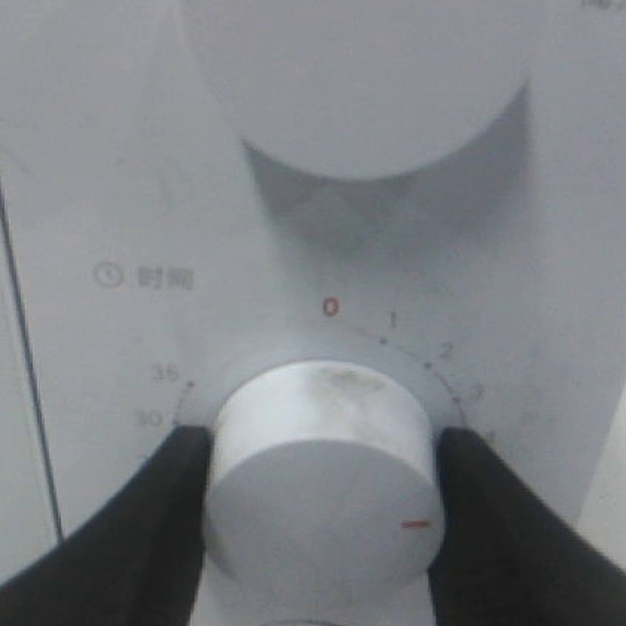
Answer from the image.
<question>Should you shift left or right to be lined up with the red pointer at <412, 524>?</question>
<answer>I'd say right.</answer>
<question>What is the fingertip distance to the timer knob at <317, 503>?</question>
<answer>I estimate 1.5 cm.</answer>
